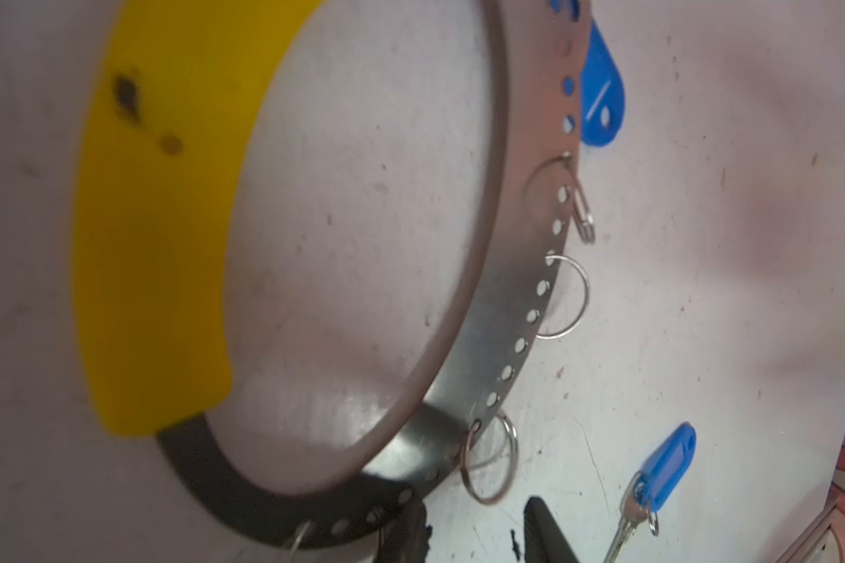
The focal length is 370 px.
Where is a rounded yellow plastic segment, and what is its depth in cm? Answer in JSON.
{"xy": [198, 45], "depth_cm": 5.6}
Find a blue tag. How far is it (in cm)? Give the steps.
Pixel: (664, 469)
Edges: (640, 504), (692, 426)
Span in the image = sqrt((692 - 640)^2 + (504 - 426)^2) = 94 px
Actual span ≈ 4.6 cm
Distance from the camera = focal length * actual span / span in the image = 370 * 4.6 / 94 = 18.1 cm
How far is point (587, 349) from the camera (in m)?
0.129
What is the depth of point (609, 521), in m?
0.160
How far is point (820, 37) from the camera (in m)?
0.188
